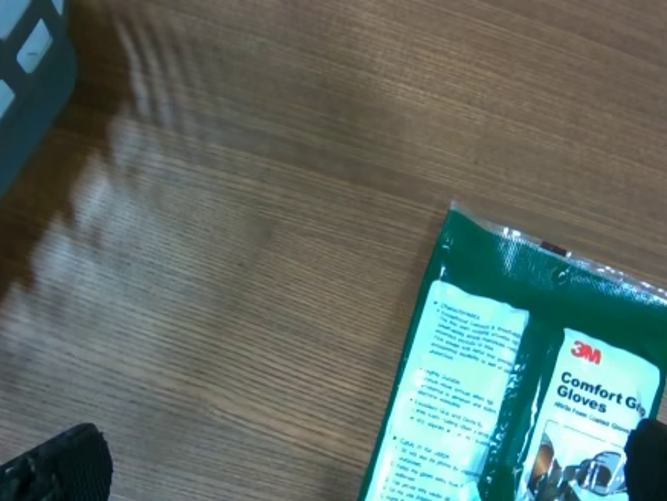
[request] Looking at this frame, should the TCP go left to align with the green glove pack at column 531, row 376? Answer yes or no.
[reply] no
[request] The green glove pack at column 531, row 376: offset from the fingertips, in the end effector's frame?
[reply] 0.080 m right, then 0.078 m down, then 0.124 m forward
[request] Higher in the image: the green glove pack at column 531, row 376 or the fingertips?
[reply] the green glove pack at column 531, row 376
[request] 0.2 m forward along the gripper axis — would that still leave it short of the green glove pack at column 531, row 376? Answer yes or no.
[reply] no
